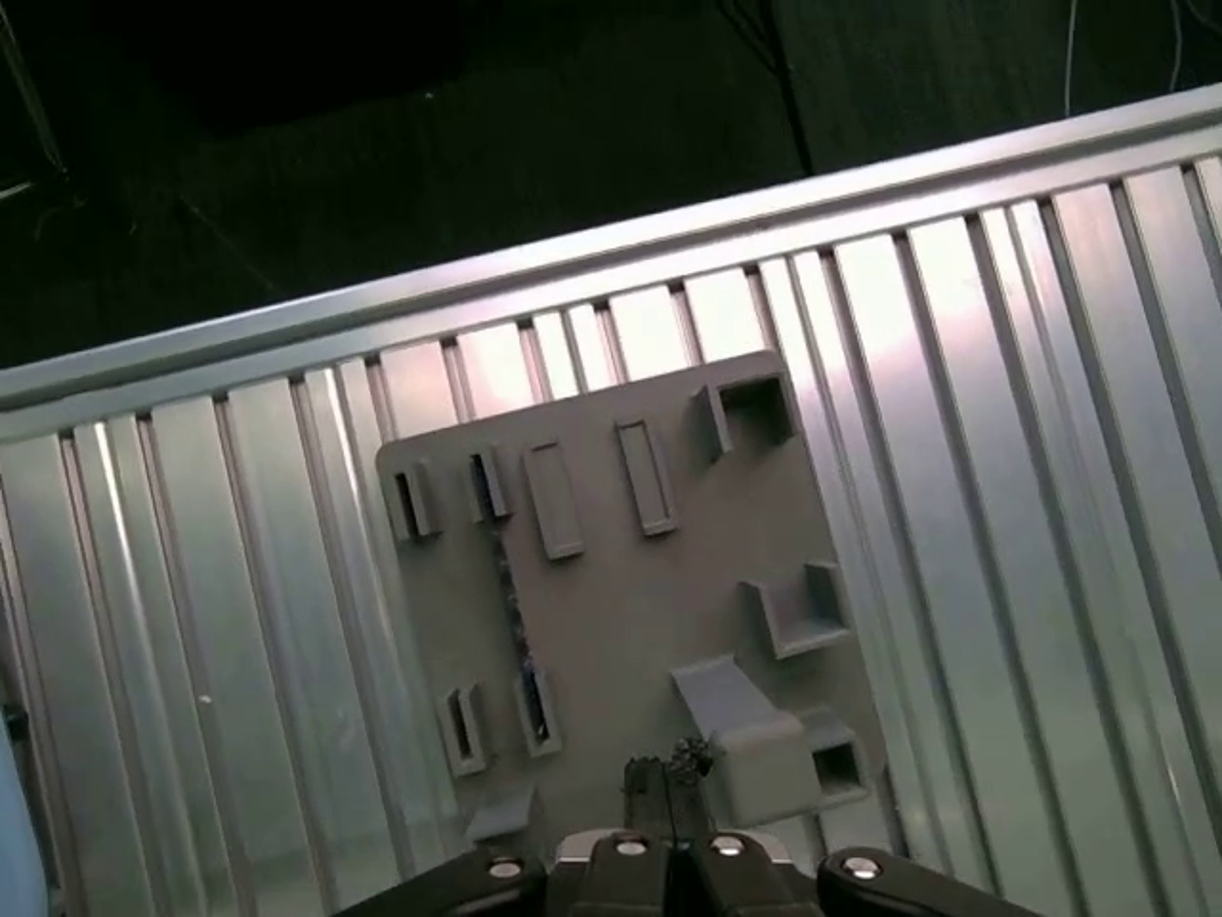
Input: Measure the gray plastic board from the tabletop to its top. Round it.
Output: Roughly 14 cm
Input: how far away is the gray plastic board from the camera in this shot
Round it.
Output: Roughly 37 cm
